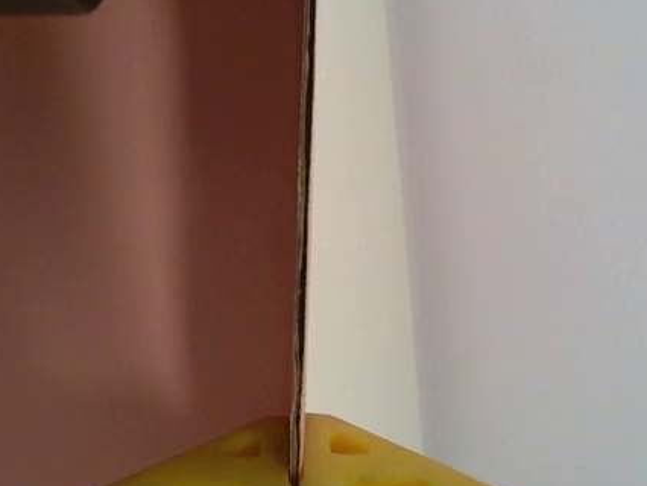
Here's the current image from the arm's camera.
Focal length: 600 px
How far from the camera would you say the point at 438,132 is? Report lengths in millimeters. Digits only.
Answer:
550
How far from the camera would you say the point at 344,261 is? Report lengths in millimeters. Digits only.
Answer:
390
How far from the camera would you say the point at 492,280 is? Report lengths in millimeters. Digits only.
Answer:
578
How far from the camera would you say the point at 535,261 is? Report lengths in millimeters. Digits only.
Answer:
555
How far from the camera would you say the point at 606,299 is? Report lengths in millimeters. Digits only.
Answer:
540
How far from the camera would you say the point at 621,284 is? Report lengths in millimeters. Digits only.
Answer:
530
